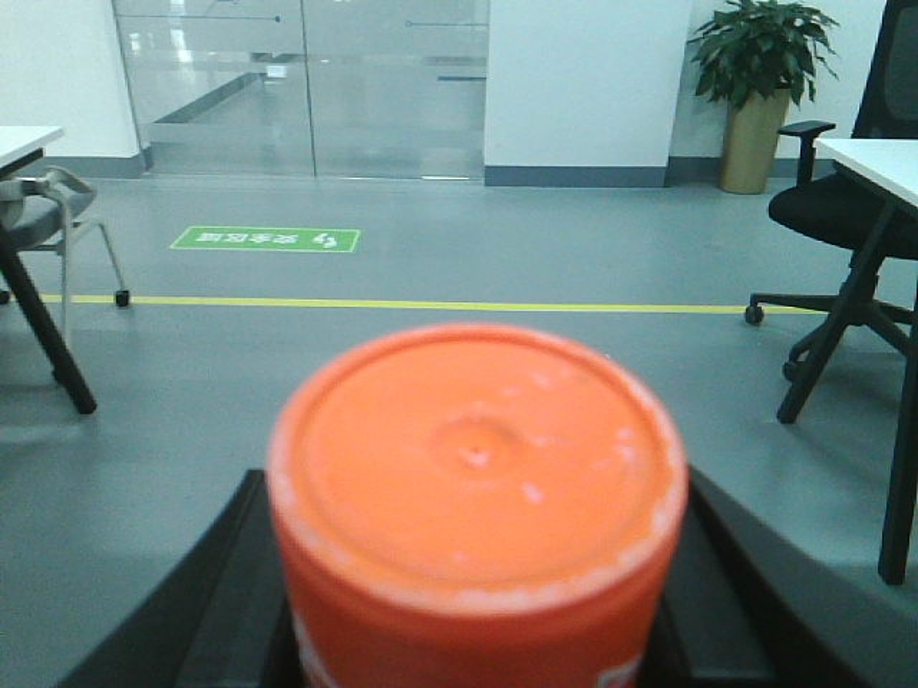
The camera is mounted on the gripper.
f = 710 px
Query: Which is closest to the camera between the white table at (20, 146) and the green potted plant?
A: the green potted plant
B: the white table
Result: B
